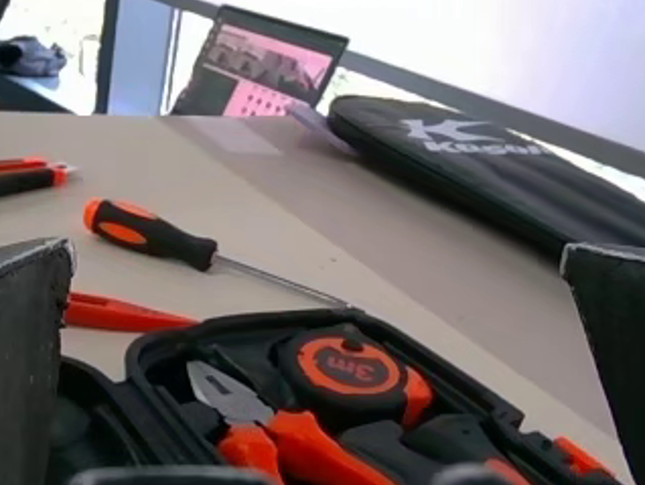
I'd like to know which is nearer the camera: point x=635, y=329 or point x=211, y=408. Answer in a sentence.
Point x=635, y=329 is nearer.
Does point x=426, y=80 sit beyond the 270 cm mark from the camera? Yes or no?
no
Which is the more distant of point x=463, y=53 and point x=177, y=268? Tell me briefly.
Point x=463, y=53.
